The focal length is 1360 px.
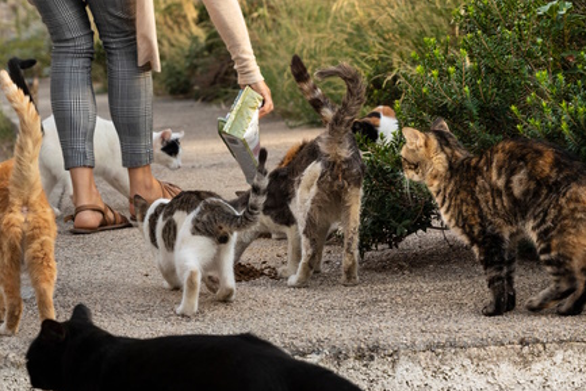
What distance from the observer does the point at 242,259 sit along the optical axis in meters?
5.61

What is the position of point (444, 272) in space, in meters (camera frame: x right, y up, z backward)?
(0.58, -0.30, -5.26)

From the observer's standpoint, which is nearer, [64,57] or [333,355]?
[333,355]

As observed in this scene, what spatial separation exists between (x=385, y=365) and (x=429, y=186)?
912 mm

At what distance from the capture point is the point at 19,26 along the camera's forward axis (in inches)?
536

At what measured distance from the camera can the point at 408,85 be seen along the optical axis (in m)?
5.54

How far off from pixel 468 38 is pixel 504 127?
0.37 metres

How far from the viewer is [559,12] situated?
17.3ft

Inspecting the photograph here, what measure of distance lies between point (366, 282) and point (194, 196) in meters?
0.88

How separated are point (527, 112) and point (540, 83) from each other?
350 millimetres

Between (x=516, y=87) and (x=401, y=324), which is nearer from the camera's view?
(x=401, y=324)

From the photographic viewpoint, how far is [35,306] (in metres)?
4.66

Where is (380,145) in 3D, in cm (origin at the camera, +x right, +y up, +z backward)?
(34, 19, -532)

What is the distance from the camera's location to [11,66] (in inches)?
205

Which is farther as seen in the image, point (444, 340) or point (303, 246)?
point (303, 246)

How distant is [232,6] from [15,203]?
1.49 m

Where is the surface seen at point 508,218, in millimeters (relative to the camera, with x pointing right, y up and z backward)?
(707, -76, -4535)

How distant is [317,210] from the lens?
16.4 feet

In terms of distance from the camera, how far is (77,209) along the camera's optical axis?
5.66m

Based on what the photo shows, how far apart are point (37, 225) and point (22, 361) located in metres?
0.46

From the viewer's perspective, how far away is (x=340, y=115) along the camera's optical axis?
16.2 feet
